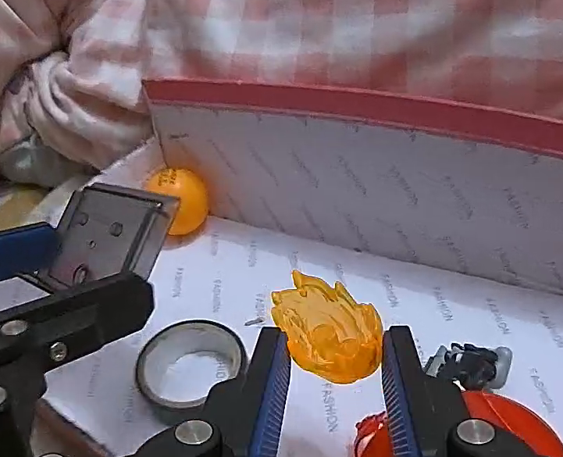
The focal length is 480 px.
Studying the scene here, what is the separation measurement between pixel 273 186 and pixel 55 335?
168 mm

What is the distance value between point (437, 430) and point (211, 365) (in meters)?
0.14

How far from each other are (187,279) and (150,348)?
0.06m

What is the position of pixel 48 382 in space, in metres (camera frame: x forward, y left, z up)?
(0.211, 0.117, -0.076)

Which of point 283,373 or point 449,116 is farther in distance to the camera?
point 449,116

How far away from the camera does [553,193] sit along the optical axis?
6.92 inches

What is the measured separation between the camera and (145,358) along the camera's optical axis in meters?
0.20

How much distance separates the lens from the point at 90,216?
17.2cm

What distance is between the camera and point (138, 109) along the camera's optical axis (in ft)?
0.92

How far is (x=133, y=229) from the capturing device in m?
0.15

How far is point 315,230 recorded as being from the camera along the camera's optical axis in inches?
10.41

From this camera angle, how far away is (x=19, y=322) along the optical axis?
0.11 metres

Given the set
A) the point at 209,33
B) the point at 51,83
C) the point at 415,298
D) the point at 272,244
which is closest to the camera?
the point at 415,298

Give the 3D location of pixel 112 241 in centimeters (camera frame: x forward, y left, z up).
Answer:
(15.8, 5.9, -0.5)

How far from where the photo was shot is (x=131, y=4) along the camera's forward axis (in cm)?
30.6

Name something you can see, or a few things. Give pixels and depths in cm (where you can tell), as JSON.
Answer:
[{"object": "box floor", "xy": [493, 318], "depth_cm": 20.2}, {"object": "red-orange round toy", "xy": [521, 427]}]

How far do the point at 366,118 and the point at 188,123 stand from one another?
0.359ft
